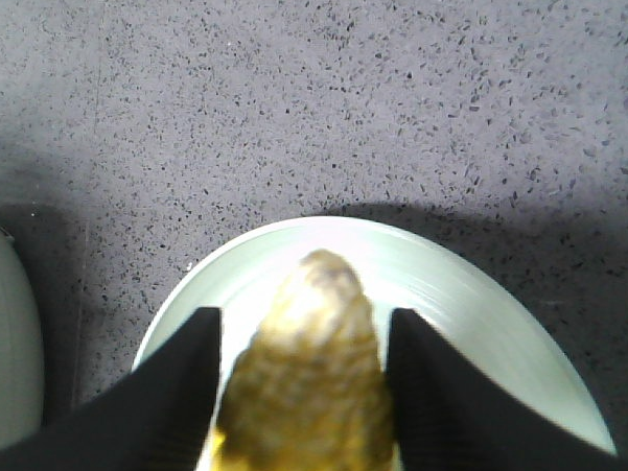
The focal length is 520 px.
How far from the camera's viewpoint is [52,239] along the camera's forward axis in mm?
321

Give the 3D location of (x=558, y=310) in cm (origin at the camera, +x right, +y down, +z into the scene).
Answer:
(8.4, 2.6, 18.1)

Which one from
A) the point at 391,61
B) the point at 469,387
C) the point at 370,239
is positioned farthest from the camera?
the point at 391,61

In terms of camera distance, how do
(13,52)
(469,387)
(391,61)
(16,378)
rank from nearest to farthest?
(469,387), (391,61), (16,378), (13,52)

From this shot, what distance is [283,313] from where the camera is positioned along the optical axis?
10.6cm

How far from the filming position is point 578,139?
0.186 m

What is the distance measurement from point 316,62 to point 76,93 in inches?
6.80

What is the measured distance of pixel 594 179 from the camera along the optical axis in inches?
7.14

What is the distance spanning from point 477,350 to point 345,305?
0.089 m

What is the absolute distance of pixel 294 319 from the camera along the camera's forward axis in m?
0.104

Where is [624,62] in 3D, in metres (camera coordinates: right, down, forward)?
(0.109, -0.061, 0.183)

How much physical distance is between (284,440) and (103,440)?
0.040m

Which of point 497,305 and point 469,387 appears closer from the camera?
point 469,387

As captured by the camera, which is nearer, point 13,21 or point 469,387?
point 469,387

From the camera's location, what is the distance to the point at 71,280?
308 millimetres

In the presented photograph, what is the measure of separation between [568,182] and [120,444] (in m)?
0.171

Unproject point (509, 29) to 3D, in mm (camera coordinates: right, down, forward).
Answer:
(77, -81, 203)

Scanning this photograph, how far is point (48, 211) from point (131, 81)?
0.325 feet

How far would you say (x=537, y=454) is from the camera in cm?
6.6

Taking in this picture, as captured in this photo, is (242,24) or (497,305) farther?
(242,24)

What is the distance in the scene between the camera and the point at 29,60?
1.157 ft

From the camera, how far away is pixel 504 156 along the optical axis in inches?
7.74

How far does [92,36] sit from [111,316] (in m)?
0.178
